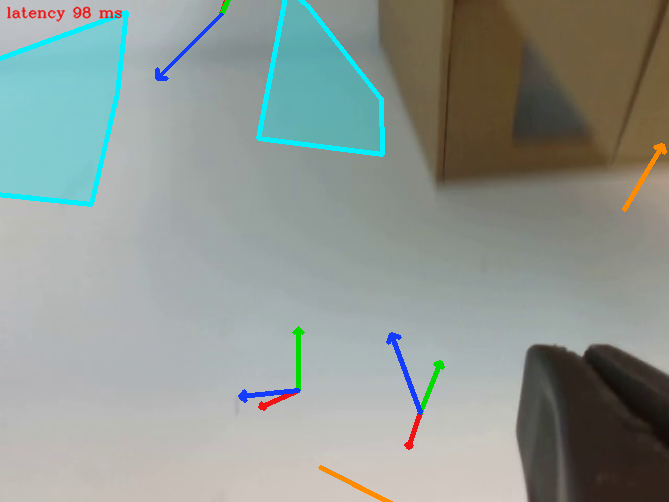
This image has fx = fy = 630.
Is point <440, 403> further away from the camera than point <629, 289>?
no
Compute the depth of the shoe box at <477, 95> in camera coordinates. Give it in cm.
around 40.4 centimeters
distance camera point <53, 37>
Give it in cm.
around 63.2 centimeters
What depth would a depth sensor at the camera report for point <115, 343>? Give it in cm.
around 32.7 centimeters
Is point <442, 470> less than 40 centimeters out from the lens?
yes
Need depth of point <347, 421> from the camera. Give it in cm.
around 27.8 centimeters
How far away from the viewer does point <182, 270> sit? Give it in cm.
around 37.4 centimeters
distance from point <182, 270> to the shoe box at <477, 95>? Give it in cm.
around 21.4 centimeters
